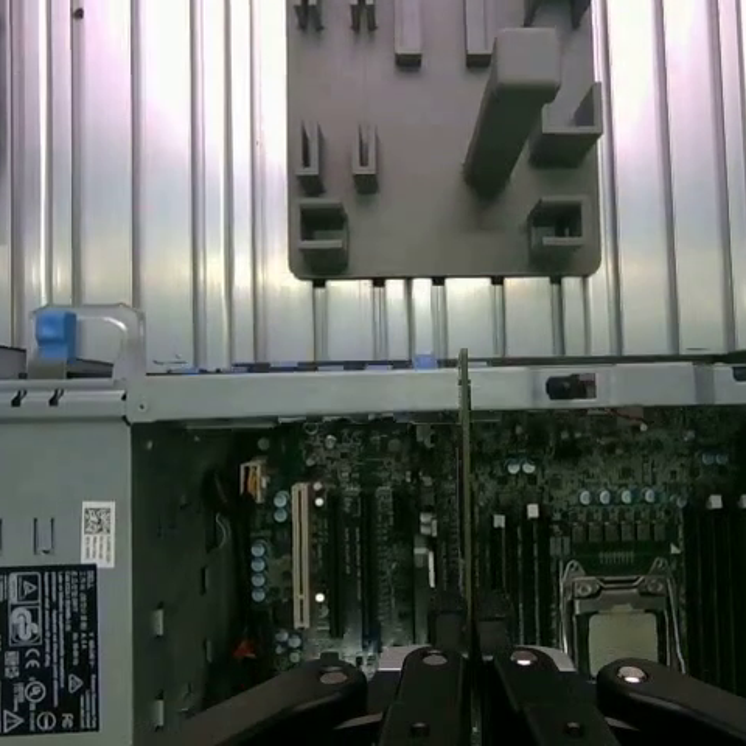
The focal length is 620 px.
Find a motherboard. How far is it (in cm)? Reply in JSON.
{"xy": [591, 501], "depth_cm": 38.4}
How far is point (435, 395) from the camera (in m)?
0.239
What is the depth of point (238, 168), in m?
0.411
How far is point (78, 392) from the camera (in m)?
0.236
